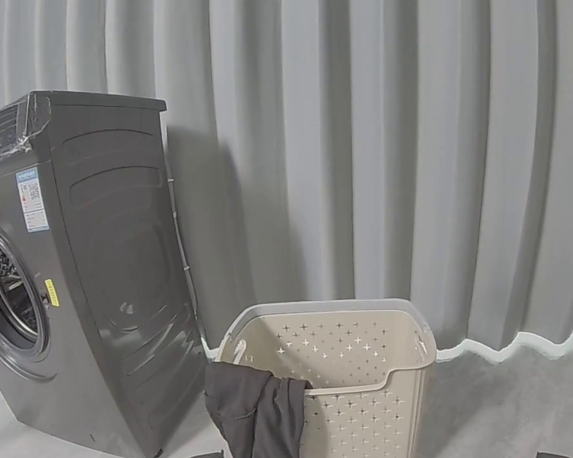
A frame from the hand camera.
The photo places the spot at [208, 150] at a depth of 1075 millimeters.
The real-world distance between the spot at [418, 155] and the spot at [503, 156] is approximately 253 millimeters.
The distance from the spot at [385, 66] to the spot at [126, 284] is 827 millimeters.
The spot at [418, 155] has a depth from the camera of 920 millimeters.
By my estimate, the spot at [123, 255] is 740 millimeters from the camera.
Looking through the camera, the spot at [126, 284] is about 744 millimeters away.
